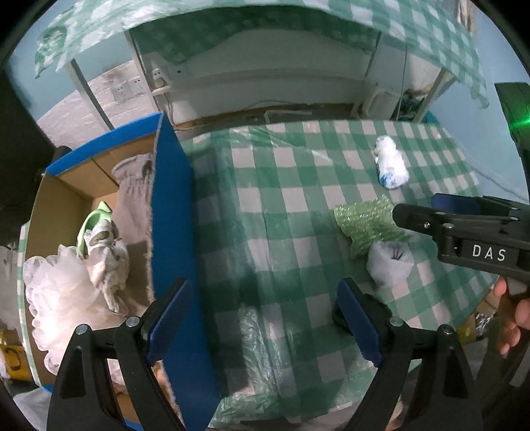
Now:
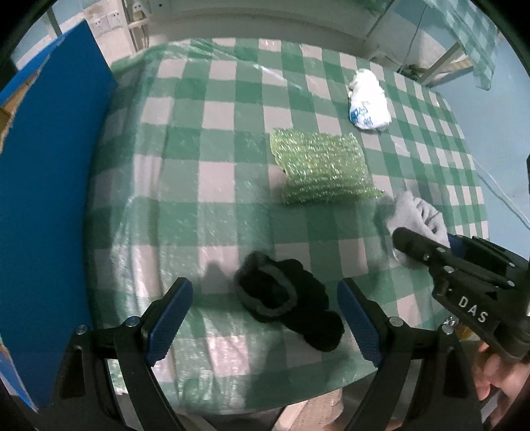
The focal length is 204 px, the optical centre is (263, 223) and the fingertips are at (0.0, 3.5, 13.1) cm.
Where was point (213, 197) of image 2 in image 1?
[307, 263]
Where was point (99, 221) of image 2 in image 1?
[219, 291]
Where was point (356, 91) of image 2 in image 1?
[382, 158]
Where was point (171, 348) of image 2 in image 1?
[293, 370]
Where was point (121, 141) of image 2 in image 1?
[223, 226]
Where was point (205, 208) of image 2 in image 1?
[304, 271]
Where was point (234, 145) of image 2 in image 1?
[311, 222]
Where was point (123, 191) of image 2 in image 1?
[240, 267]
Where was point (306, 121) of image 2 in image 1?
[352, 193]
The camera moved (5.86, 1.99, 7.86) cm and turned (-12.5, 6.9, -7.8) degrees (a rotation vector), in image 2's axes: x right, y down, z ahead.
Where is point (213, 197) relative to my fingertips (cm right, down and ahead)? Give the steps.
Match in image 1: (307, 263)
Lens distortion: small
Without the rotation = (307, 263) rotated by (12.5, -6.9, 7.8) degrees = (279, 222)
Disparity in x = 279 - 213 = 66 px
Pixels from centre = 279 - 263 = 16 px
Depth = (focal length × move right - pixels from centre × move ahead) / disparity = (204 × 5.86 - 16 × 7.86) / 66 = (1195.44 - 125.76) / 66 = 1069.68 / 66 = 16.2 cm
Right of the camera ≈ -4.2 cm
Down from the camera ≈ -2.1 cm
From the fingertips = (right, down, depth) - fingertips = (-4.2, -2.1, 16.2) - (0.0, 3.5, 13.1) = (-4.2, -5.6, 3.1) cm
Between the fingers? no
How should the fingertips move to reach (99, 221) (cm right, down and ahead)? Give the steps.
Match in image 1: (219, 291)
Lens distortion: too large to triangulate
Estimated depth ≈ 13.1 cm
Right of the camera ≈ -13.9 cm
Down from the camera ≈ -0.2 cm
From the fingertips = (right, down, depth) - fingertips = (-13.9, -0.2, 13.1) - (0.0, 3.5, 13.1) = (-13.9, -3.7, 0.0) cm
Between the fingers? no
